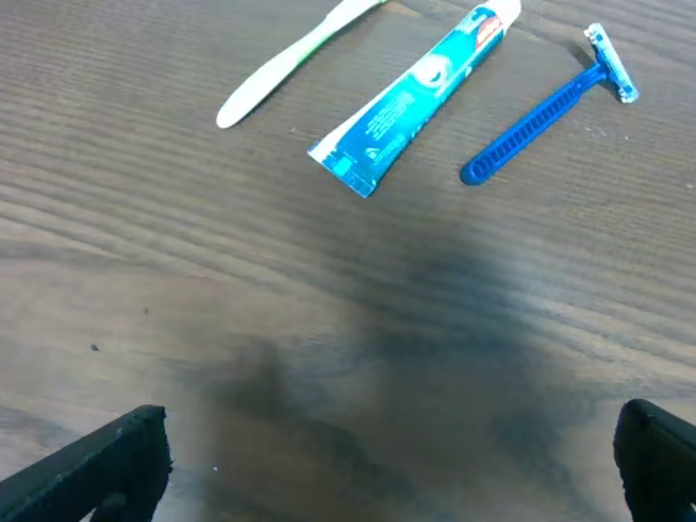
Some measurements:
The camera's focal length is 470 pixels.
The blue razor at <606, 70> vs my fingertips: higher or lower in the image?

The blue razor at <606, 70> is higher in the image.

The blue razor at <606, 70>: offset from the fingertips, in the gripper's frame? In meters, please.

The hand-frame displacement from the fingertips to the blue razor at <606, 70> is 0.116 m to the right, 0.055 m up and 0.191 m forward.

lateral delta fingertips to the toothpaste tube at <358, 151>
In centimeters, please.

1.0 cm to the left, more or less.

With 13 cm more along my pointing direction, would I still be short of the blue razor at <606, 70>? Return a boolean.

True

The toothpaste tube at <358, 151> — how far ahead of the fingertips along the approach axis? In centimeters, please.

It's 13.7 cm.

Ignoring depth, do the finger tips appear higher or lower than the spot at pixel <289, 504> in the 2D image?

In the 2D image, the finger tips appear higher than the spot at pixel <289, 504>.

